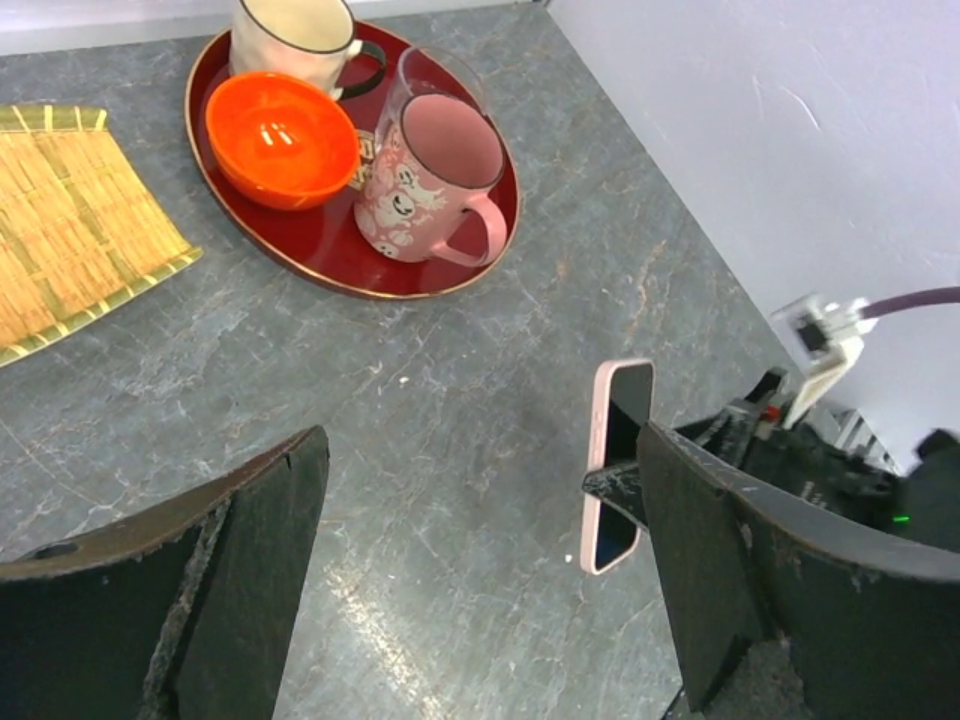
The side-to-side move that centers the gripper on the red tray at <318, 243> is 0.136 meters left.
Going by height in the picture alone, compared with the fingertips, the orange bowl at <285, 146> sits higher.
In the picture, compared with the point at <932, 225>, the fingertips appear lower.
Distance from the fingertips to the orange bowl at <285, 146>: 0.402 meters.
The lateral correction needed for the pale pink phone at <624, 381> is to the right.
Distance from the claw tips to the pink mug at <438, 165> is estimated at 0.316 meters.
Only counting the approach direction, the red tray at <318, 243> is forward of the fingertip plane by 0.299 meters.
